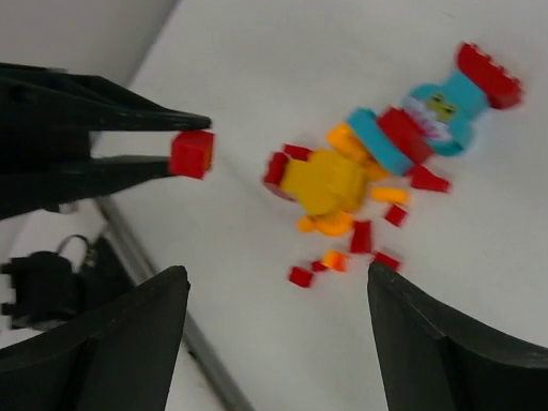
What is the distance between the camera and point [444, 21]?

0.390 m

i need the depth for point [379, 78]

0.419 m

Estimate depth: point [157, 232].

0.571 m

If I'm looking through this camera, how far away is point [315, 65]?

0.469 m

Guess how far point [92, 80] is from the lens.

0.226 m

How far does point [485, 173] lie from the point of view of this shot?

0.344 m

